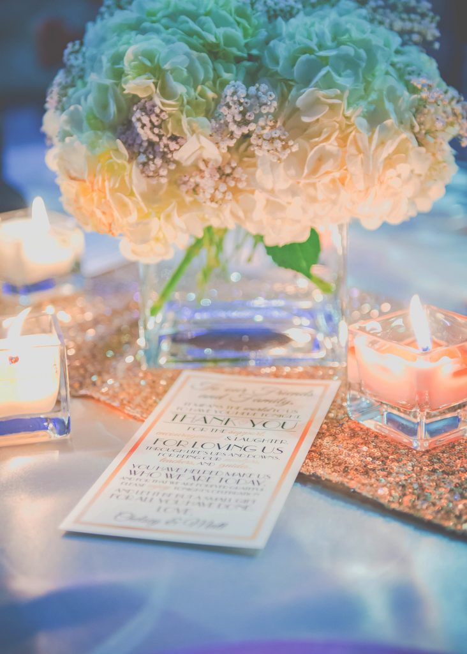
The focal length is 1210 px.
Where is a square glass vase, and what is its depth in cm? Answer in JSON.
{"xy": [245, 308], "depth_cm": 78.0}
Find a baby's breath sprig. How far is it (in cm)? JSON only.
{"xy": [250, 121], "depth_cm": 63.5}
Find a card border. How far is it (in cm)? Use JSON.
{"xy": [149, 427], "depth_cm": 67.4}
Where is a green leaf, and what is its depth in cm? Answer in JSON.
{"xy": [301, 259], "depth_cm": 69.8}
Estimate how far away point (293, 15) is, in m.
0.665
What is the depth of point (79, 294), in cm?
87.2
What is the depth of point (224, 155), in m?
0.650
